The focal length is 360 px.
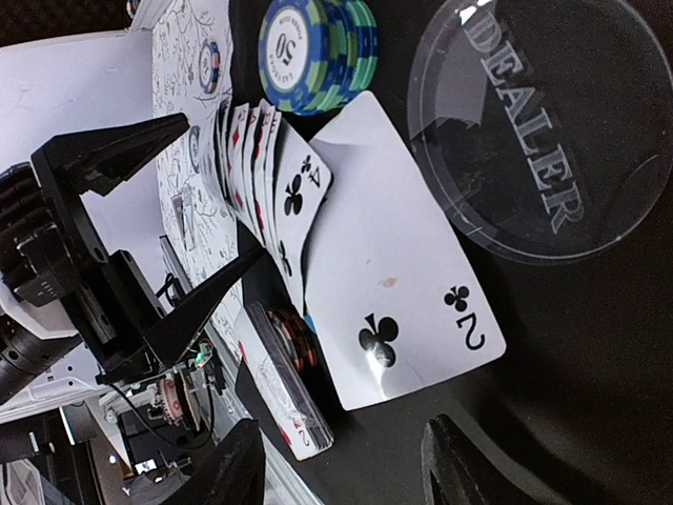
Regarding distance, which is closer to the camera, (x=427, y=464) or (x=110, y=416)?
(x=427, y=464)

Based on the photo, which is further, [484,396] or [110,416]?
[110,416]

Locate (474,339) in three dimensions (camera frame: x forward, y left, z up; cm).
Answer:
(8.0, -3.3, -2.1)

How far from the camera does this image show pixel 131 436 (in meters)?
3.288

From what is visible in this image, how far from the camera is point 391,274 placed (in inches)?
3.75

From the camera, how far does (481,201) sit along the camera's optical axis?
2.99 inches

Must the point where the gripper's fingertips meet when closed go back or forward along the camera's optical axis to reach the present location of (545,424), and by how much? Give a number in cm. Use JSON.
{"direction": "back", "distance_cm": 1.9}

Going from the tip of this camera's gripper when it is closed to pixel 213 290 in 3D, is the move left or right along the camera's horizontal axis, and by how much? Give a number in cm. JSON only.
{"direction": "left", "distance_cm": 6.1}

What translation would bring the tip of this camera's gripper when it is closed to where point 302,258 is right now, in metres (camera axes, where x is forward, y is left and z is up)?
(0.026, 0.013, 0.050)

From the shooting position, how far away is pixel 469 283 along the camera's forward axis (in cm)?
8.3

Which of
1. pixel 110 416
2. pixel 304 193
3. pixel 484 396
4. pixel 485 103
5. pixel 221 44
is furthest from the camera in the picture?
pixel 110 416

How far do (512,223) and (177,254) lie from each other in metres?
0.479

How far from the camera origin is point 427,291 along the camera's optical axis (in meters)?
0.089

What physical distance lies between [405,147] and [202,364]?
394 millimetres

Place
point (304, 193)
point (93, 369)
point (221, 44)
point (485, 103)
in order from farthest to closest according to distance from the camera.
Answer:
1. point (93, 369)
2. point (221, 44)
3. point (304, 193)
4. point (485, 103)

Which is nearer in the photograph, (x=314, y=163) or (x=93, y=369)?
(x=314, y=163)

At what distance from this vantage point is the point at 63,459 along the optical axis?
350.9 cm

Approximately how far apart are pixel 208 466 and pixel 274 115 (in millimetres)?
118

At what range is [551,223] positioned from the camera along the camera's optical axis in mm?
63

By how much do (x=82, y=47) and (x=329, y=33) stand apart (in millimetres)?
529

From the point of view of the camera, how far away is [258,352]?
18.1 cm

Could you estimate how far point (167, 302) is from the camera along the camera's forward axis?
54.0 centimetres

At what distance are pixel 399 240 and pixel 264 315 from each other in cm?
11.4

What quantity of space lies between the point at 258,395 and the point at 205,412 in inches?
23.33

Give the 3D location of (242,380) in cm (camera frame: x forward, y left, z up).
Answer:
(25.5, 7.3, -9.9)

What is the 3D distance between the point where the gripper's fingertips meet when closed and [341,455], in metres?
0.103

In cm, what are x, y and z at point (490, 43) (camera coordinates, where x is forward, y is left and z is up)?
(6.1, -3.1, 4.3)
